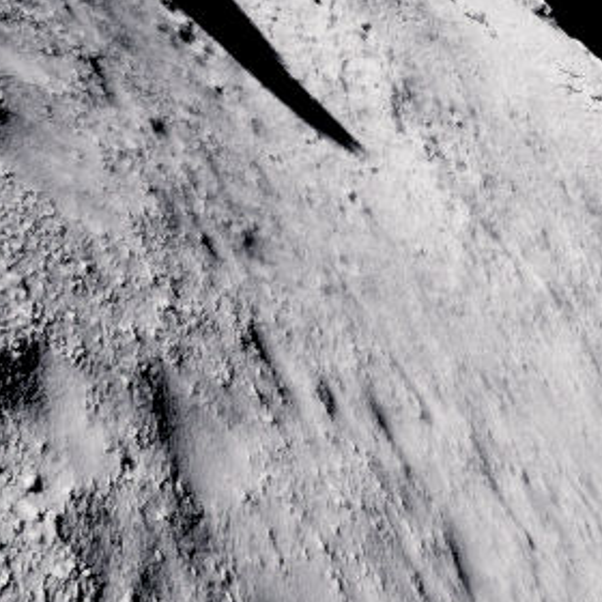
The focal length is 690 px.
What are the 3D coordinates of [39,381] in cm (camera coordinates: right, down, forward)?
(-137, 41, 354)

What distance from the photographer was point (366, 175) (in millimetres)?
18932

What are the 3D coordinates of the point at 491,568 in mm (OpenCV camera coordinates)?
(1974, 2782, 7522)

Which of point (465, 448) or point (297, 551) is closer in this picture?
point (297, 551)

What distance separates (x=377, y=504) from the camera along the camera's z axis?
6288 millimetres

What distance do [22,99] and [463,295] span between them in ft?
44.5

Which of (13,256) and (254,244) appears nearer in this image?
(13,256)

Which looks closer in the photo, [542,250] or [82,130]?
[82,130]

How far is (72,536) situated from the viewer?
3060mm

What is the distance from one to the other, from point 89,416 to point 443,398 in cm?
808

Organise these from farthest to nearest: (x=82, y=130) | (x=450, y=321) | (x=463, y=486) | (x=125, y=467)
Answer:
(x=450, y=321), (x=463, y=486), (x=82, y=130), (x=125, y=467)

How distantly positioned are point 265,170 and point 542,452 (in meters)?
7.22

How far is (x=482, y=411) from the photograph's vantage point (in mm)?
12063

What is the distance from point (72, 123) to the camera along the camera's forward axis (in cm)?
628

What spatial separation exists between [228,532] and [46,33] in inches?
236

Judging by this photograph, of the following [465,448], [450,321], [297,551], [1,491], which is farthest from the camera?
[450,321]

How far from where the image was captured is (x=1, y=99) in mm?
5327

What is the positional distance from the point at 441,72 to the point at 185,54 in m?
24.6

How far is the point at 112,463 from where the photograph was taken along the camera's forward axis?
3.62 m

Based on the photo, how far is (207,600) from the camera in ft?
11.7

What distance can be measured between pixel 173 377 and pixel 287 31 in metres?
20.0

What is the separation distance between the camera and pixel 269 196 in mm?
11140

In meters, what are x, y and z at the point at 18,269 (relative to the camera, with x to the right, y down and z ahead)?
(-1.70, -0.20, 4.02)
